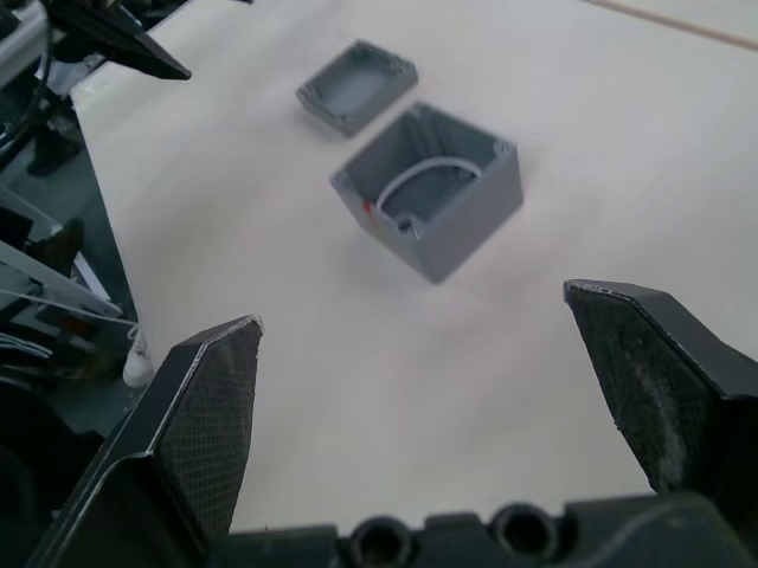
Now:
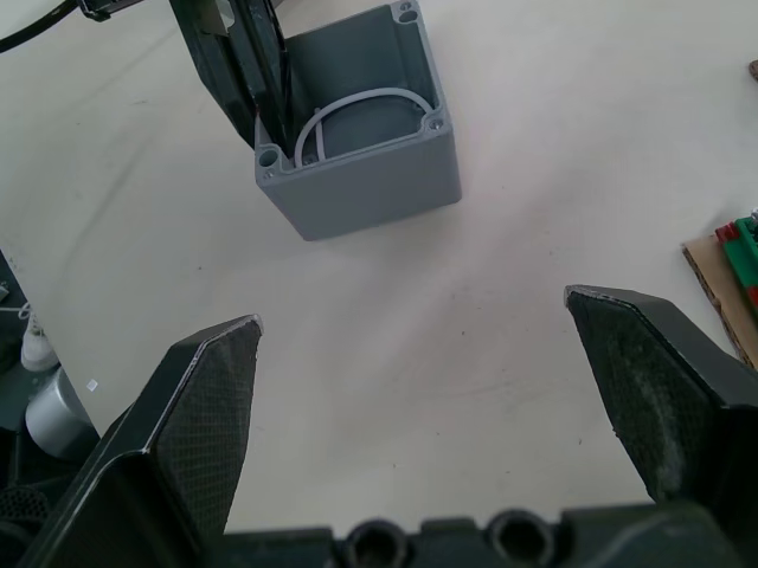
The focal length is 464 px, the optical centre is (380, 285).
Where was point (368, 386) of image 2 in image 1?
[399, 478]
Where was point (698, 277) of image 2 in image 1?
hidden
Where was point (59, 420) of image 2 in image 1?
hidden
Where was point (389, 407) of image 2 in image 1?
[413, 500]
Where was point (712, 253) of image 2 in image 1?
hidden
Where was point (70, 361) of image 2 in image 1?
hidden
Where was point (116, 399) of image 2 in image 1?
hidden
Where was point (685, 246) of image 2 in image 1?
hidden
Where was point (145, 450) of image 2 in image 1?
on the gripper
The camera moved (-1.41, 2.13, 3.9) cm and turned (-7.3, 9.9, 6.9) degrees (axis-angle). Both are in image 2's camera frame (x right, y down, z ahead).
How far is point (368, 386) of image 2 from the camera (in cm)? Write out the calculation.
Same point in image 1: (399, 478)
Lens distortion: small
With the camera's turn undone = (399, 478) rotated by (7.3, -9.9, -6.9) degrees = (338, 414)
Disparity in x = 338 − 368 = -30 px
Pixels from centre = 338 − 380 = -42 px
Depth = (focal length × move right − pixels from centre × move ahead) ÷ disparity = (464 × (-1.41) − (-42) × 3.9) ÷ (-30) = (-654.24 − (-163.8)) ÷ (-30) = -490.44 ÷ (-30) = 16.3 cm
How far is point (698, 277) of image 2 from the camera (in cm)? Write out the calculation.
Same point in image 1: hidden, so can't triangulate
Depth ≈ 15.9 cm
